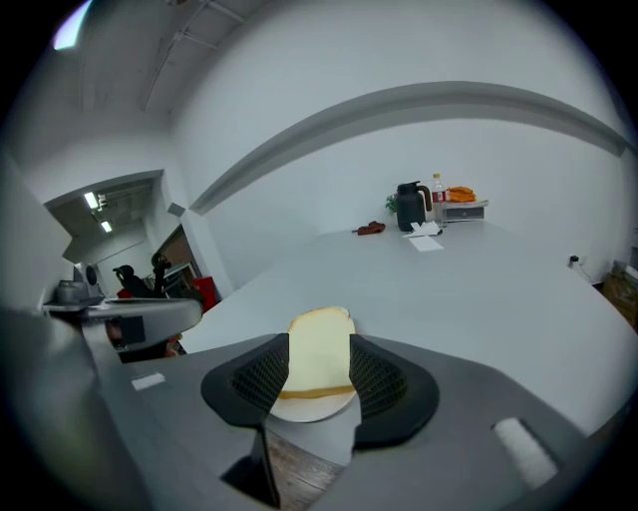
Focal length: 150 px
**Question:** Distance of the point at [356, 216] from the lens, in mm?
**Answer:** 915 millimeters

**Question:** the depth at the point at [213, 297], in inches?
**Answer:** 67.7 inches

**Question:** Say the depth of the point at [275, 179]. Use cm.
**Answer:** 104.7 centimeters

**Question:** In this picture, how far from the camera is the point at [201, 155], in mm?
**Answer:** 1095 millimeters

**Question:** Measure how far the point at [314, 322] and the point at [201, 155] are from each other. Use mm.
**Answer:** 1836 millimeters

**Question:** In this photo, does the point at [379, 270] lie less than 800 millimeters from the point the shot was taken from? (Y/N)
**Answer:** Y

